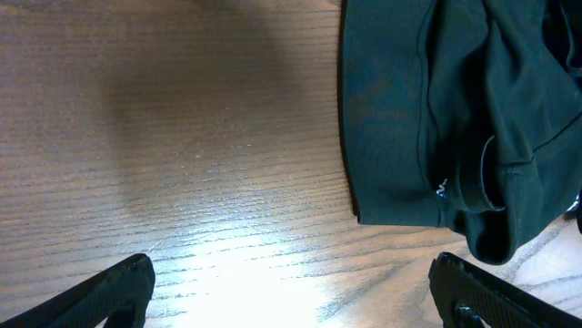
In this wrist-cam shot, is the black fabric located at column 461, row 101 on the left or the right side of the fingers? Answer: right
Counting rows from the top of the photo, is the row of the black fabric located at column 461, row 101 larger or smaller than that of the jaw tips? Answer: smaller
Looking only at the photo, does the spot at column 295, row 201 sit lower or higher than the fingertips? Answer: higher
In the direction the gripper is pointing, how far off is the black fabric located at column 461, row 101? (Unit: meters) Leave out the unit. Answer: 0.134
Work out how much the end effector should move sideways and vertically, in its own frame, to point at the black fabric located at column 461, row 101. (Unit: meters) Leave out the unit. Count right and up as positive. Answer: [0.119, 0.021]
